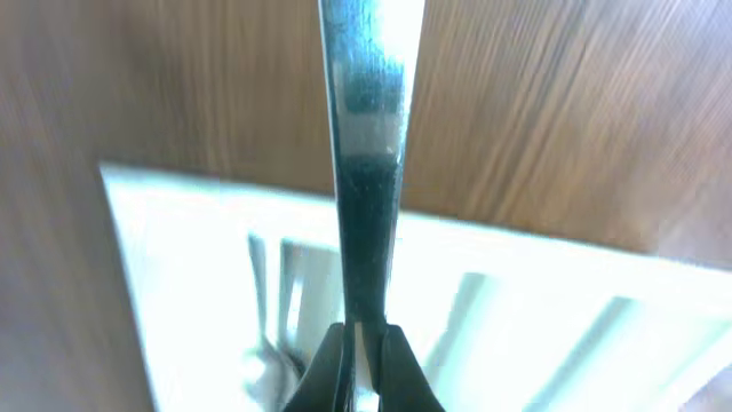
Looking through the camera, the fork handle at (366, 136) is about 71 mm away.
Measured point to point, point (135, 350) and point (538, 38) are 361 mm apart.
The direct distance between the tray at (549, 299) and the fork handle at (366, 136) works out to 231 mm.
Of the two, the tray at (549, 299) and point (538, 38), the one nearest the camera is point (538, 38).
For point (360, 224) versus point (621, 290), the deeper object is point (621, 290).
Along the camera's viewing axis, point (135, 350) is 305 mm out.
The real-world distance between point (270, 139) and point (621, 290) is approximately 198 mm.
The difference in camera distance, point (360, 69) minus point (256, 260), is -184 mm.
